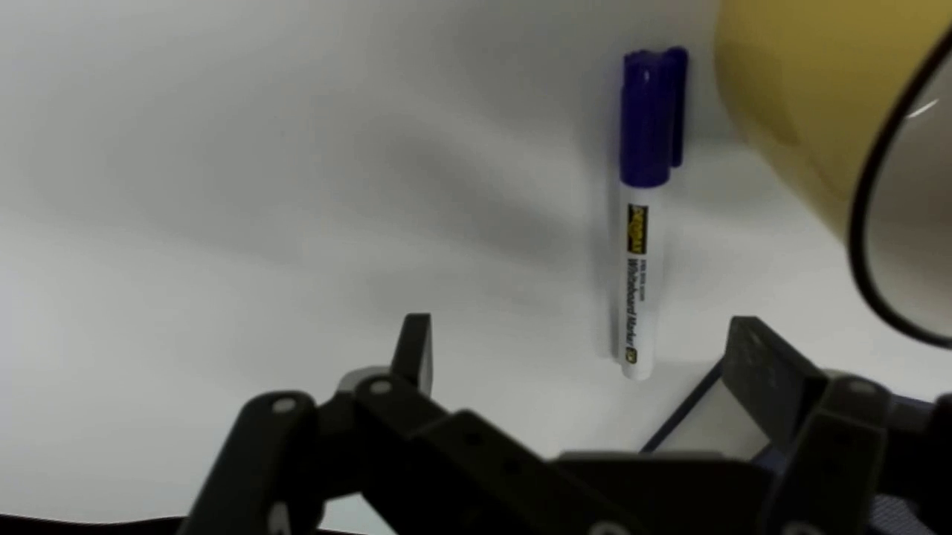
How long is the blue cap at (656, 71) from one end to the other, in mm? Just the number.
38
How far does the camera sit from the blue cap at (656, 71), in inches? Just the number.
6.0
